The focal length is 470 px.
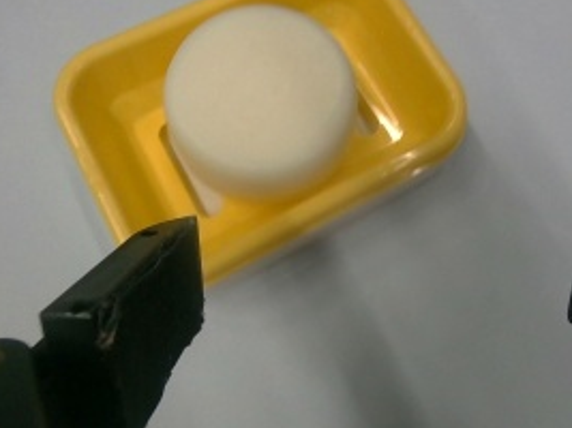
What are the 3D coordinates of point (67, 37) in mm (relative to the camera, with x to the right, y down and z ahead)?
(-94, -77, 215)

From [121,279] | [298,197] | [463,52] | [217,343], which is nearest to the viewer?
[121,279]

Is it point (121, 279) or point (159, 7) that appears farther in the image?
point (159, 7)

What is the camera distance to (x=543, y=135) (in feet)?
0.632

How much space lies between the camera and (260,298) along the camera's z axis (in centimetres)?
18.2

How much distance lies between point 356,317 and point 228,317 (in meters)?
0.049

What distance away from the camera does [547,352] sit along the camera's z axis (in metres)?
0.170

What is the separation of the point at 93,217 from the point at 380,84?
127 millimetres

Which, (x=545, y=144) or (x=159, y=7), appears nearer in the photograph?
(x=545, y=144)

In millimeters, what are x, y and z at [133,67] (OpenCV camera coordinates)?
(-55, -53, 178)

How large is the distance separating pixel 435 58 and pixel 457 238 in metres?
0.071

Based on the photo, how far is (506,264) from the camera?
18.0cm

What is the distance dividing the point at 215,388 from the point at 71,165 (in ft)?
0.350

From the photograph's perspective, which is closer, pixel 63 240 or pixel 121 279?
pixel 121 279

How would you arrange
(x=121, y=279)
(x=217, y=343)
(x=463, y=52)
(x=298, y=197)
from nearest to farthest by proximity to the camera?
1. (x=121, y=279)
2. (x=298, y=197)
3. (x=217, y=343)
4. (x=463, y=52)

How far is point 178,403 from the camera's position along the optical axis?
17.4 centimetres

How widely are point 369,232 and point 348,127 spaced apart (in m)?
0.052

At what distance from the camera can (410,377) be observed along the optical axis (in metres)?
0.171

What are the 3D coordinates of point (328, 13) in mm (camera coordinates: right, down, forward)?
(18, -82, 191)

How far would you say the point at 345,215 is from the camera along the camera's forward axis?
15.8cm

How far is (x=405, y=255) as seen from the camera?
183 mm

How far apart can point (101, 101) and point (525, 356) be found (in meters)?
0.187

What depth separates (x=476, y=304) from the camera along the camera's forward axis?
0.579ft
